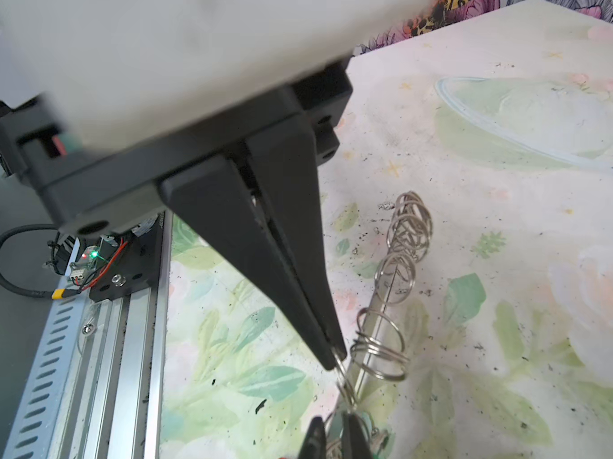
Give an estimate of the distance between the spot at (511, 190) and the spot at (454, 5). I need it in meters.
about 0.501 m
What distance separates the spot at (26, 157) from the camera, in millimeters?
about 80 mm
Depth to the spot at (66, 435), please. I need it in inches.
about 9.8 in
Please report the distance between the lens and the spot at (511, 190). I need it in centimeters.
about 29.8 cm
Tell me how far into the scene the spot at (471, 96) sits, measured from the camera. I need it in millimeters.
about 419 mm
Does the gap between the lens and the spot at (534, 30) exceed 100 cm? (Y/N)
N
